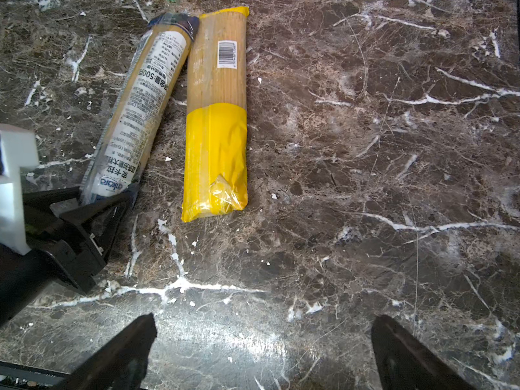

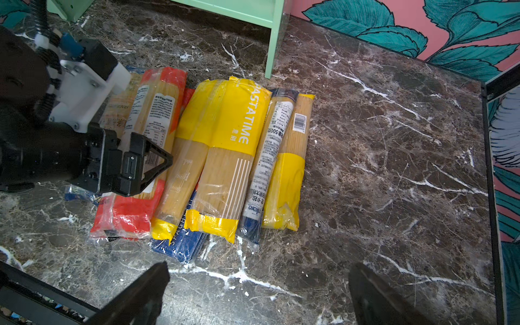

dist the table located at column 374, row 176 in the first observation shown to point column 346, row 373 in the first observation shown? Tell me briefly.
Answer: ~22.2 cm
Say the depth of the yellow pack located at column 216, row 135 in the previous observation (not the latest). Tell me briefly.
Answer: It's roughly 26.2 cm from the lens.
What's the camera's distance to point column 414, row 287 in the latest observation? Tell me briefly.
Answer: The depth is 30.5 cm.
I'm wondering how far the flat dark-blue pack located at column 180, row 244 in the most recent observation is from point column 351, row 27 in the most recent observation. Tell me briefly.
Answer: 64.8 cm or so.
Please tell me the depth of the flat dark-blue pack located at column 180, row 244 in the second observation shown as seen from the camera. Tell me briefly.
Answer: 27.3 cm.
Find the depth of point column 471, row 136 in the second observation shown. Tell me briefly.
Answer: Approximately 41.2 cm.
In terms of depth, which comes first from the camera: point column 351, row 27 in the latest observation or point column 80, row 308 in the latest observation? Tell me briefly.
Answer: Point column 80, row 308 in the latest observation is closer.
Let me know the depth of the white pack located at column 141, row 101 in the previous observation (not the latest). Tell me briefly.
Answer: Roughly 26.7 cm from the viewpoint.
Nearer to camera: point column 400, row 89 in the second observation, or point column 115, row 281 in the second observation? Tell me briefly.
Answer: Point column 115, row 281 in the second observation is nearer the lens.
